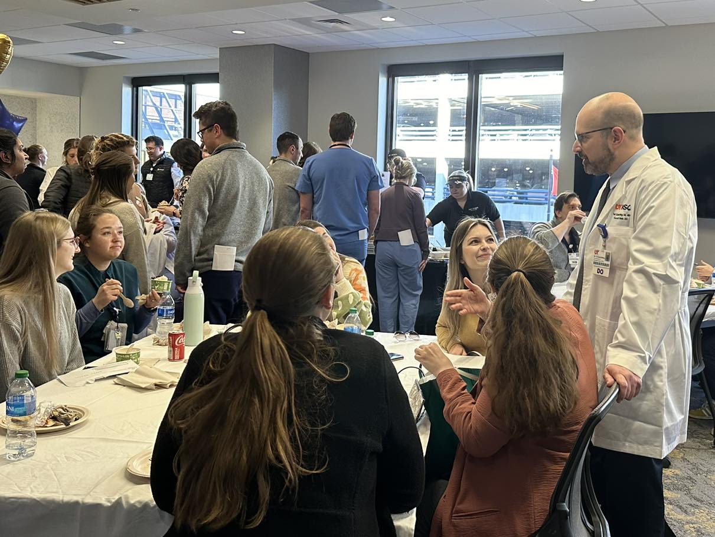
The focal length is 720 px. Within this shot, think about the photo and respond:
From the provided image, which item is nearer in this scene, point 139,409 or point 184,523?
point 184,523

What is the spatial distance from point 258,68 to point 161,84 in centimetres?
275

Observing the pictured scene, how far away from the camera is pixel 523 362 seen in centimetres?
160

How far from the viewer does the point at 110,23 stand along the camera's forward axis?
7.28 m

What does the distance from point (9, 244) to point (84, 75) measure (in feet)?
30.3

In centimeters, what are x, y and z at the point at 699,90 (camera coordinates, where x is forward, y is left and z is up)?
(642, -304, 158)

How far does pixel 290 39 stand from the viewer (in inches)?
304

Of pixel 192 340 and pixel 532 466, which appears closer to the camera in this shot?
pixel 532 466

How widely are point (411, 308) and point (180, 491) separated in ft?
14.6

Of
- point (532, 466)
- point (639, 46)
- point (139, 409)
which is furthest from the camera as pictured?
point (639, 46)

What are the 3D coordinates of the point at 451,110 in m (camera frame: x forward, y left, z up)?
(8.20, -1.07, 1.80)

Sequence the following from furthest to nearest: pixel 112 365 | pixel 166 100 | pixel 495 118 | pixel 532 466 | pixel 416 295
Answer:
pixel 166 100 > pixel 495 118 > pixel 416 295 > pixel 112 365 > pixel 532 466

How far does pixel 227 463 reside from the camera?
117 centimetres

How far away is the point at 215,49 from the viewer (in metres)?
8.70

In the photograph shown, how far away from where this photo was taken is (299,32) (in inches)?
289

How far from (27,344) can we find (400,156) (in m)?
4.19

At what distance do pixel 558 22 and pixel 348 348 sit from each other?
6027 mm

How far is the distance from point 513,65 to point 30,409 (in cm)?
690

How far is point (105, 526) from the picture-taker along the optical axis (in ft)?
4.75

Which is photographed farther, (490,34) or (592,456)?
(490,34)

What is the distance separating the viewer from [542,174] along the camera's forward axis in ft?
25.3

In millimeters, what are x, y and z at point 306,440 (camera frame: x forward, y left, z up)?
(1204, 86, -287)

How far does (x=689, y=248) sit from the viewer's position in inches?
85.4
